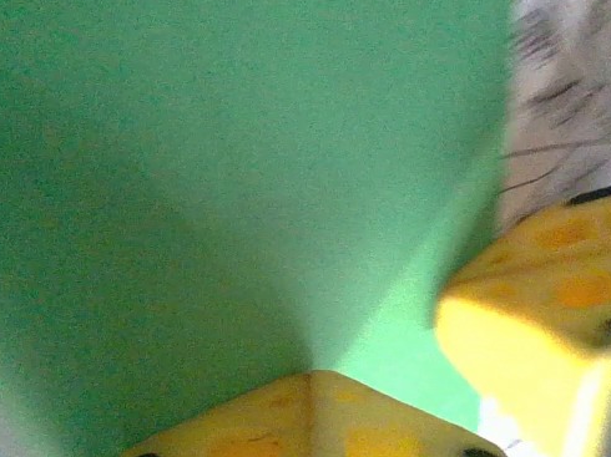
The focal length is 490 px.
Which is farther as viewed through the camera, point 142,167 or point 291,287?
point 291,287

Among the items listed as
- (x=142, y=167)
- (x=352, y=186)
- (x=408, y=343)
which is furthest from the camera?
(x=408, y=343)

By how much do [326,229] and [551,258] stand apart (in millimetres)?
48

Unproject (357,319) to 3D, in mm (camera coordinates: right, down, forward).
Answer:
(10, 18, 96)

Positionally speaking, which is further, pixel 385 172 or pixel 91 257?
pixel 385 172

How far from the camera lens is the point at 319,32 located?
67 mm

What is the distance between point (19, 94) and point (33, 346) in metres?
0.032

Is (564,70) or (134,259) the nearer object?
(134,259)

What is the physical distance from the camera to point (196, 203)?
0.067 meters

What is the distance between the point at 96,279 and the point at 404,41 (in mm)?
57

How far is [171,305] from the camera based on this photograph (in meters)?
0.071

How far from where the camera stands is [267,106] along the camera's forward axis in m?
0.067

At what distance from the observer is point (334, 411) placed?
75 millimetres

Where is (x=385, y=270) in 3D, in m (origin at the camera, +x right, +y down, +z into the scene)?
(0.016, 0.008, 0.095)

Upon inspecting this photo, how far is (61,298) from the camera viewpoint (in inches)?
2.44

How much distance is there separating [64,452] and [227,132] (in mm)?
53

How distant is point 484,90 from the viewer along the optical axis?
0.089 metres

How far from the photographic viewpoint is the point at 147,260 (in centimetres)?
6.6

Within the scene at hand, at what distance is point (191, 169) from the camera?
0.211 ft

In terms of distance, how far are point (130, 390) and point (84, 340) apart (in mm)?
12

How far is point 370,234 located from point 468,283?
0.089 ft

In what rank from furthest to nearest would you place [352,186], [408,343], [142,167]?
[408,343] > [352,186] > [142,167]

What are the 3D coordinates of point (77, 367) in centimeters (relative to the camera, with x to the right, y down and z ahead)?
(-3.2, 1.9, 6.7)
